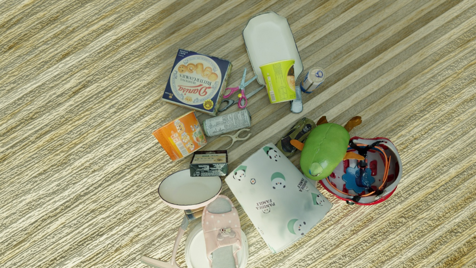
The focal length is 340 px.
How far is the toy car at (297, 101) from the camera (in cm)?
111.9
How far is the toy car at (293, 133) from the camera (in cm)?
110.3
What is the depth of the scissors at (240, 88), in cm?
111.1
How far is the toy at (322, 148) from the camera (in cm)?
99.6
